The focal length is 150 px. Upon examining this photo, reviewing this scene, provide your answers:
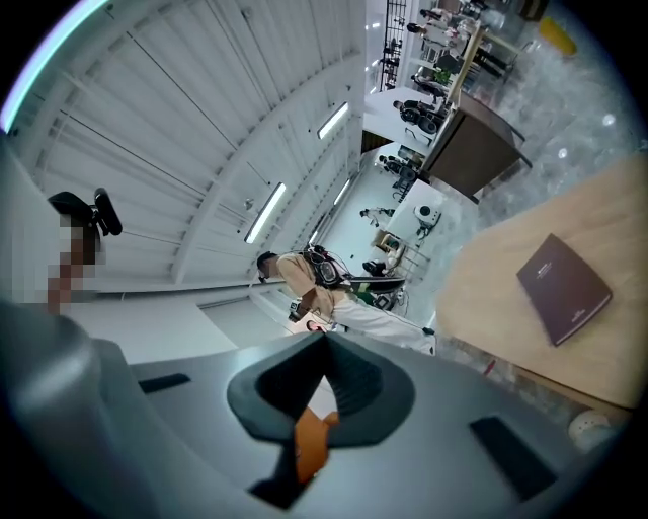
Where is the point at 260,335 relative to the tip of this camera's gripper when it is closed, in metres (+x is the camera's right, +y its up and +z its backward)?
(-1.066, -1.252, -2.115)

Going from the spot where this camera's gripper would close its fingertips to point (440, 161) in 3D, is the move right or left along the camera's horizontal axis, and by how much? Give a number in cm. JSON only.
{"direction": "right", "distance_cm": 106.9}

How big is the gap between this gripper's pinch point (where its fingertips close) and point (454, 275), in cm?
80.5

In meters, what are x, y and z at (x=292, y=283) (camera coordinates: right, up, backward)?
(-0.230, -0.188, -1.005)

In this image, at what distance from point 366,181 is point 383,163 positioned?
0.912 m

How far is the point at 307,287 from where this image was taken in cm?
97.6

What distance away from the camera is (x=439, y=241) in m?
1.725

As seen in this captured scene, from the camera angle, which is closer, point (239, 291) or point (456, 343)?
point (456, 343)

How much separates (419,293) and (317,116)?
3.472 m

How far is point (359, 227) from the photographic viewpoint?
14.484 feet

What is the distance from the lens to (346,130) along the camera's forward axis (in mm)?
3279

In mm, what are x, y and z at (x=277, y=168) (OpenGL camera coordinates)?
(-848, 1524, -2404)

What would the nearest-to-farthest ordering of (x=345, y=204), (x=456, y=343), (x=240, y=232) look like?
(x=456, y=343)
(x=240, y=232)
(x=345, y=204)

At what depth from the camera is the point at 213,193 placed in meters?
1.479

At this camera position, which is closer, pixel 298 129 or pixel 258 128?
pixel 258 128

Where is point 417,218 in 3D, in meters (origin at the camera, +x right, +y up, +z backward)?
(1.493, 0.604, -2.235)

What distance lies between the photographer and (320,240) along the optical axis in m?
4.630

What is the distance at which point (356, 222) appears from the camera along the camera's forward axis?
14.543ft

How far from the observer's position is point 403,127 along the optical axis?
2935 millimetres

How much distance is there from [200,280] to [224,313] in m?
0.659

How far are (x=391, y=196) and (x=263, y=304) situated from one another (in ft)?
14.753

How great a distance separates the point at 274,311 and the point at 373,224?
3.496 m

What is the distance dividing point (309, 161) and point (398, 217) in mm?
2271

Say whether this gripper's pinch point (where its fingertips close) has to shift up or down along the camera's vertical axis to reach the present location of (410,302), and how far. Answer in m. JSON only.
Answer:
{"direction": "down", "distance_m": 0.530}

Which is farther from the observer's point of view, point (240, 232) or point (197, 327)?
point (240, 232)

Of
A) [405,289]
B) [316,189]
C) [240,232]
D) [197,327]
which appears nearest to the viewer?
[197,327]

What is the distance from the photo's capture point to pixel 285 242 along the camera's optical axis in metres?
3.940
